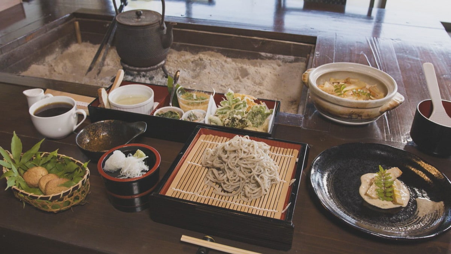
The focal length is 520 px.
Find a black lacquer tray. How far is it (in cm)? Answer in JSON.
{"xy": [170, 124], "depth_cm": 94.5}
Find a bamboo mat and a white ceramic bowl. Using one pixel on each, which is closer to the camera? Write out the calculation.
Bamboo mat: at (206, 195), depth: about 80.3 cm
White ceramic bowl: at (351, 105), depth: about 96.8 cm
Depths: 80.3 < 96.8
Answer: bamboo mat
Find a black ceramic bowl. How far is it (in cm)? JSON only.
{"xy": [107, 136], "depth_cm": 93.3}
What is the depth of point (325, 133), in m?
0.998
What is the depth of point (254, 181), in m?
0.806
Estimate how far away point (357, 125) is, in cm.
102.1
